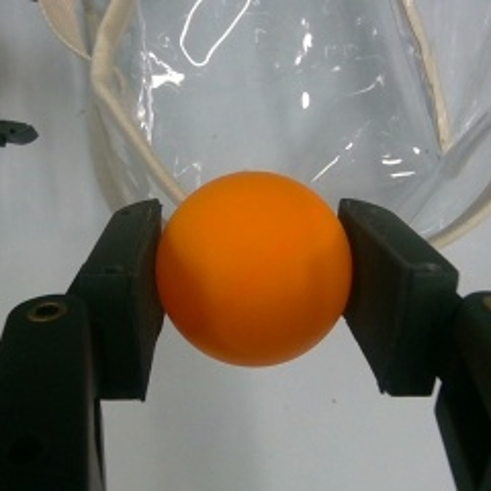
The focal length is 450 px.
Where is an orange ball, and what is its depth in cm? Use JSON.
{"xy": [252, 258], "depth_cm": 8.8}
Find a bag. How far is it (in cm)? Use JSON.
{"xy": [395, 101], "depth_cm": 33.0}
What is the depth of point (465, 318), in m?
0.072
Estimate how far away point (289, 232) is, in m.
0.090
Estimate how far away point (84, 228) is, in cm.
34.8
